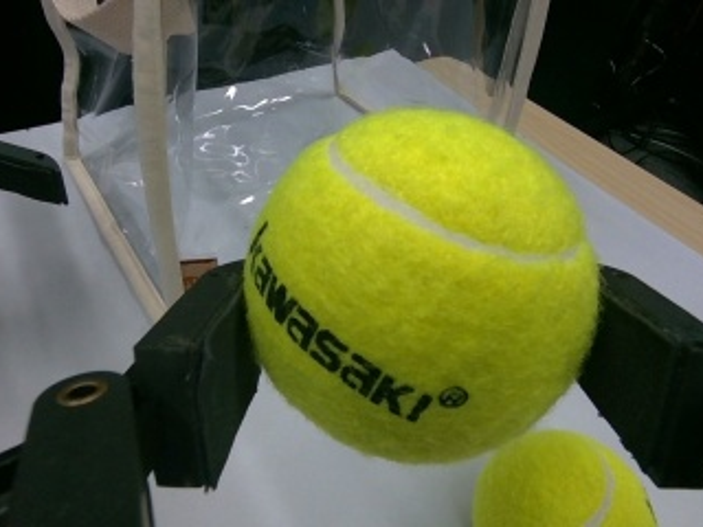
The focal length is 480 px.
Looking at the ball at 418,282 and the point at 668,34, the camera sits closer to the ball at 418,282.
From where the picture was taken, the point at 526,304 is about 63 mm away.
The range from the camera to the point at 126,121 is 396 mm.
